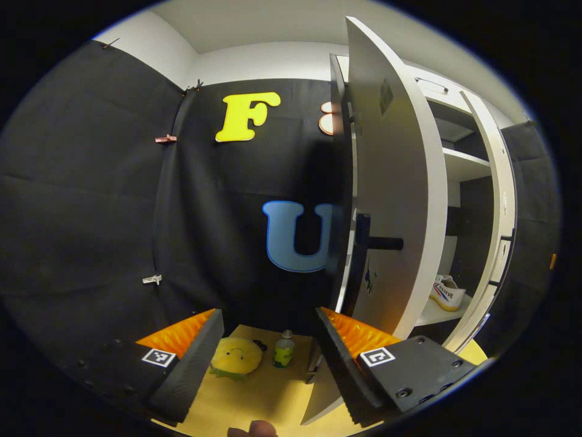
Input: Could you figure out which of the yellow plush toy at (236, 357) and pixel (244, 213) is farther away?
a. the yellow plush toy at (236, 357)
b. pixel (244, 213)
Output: b.
